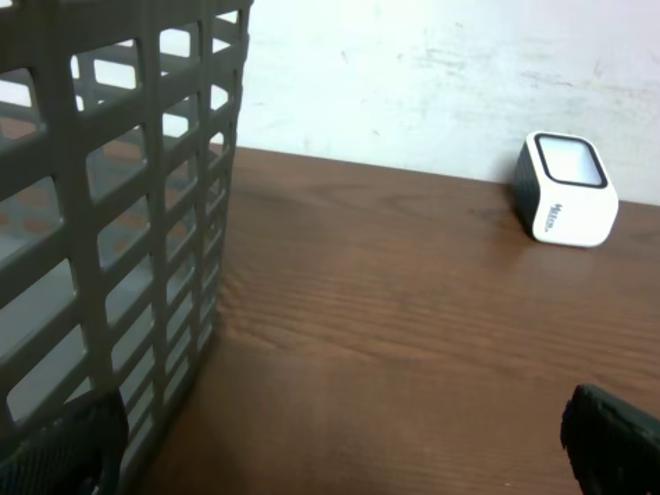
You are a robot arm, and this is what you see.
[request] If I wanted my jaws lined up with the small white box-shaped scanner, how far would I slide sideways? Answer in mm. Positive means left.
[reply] -233
